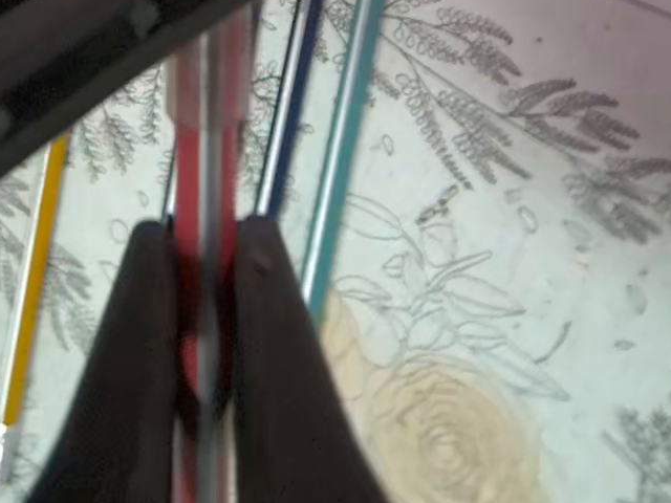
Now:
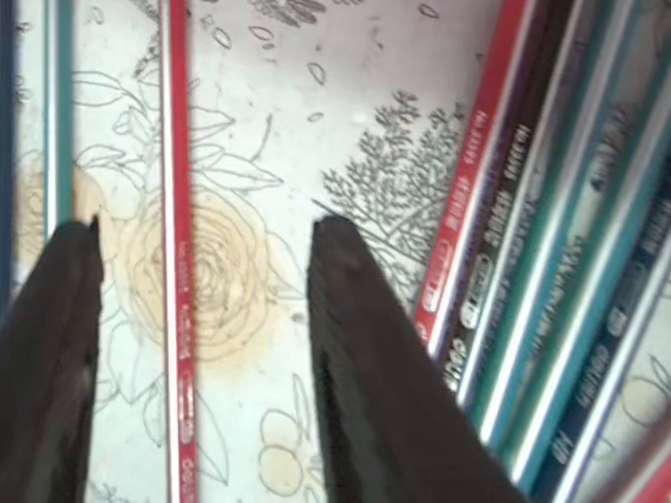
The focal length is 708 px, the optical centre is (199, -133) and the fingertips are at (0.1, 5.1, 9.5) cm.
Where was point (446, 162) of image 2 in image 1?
out of view
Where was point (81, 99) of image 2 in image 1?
[352, 223]
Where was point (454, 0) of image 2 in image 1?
out of view
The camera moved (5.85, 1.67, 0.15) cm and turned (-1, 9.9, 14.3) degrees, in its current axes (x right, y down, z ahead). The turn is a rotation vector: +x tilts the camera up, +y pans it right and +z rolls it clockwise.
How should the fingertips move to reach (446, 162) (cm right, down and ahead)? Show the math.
Match in image 1: out of view, so can't triangulate
Depth ≈ 16.4 cm
Right of the camera ≈ 5.7 cm
Down from the camera ≈ 6.4 cm
From the fingertips = (right, down, depth) - fingertips = (5.7, 6.4, 16.4) - (0.1, 5.1, 9.5) = (5.6, 1.3, 6.9) cm
Between the fingers? no
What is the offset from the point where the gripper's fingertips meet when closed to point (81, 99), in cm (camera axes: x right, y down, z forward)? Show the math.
Match in image 1: (352, 223)
Lens distortion: small
With the camera's turn undone = (352, 223) rotated by (1, -9.9, -14.3) degrees = (306, 165)
Shift in x = 306 - 81 = 225 px
Pixels from centre = 306 - 199 = 107 px
Depth = (focal length * move right - pixels from centre * move ahead) / shift = (708 * 5.85 - 107 * 0.15) / 225 = (4141.8 - 16.05) / 225 = 4125.75 / 225 = 18.3 cm
Right of the camera ≈ -3.1 cm
Down from the camera ≈ 5.6 cm
From the fingertips = (right, down, depth) - fingertips = (-3.1, 5.6, 18.3) - (0.1, 5.1, 9.5) = (-3.2, 0.5, 8.8) cm
Between the fingers? no
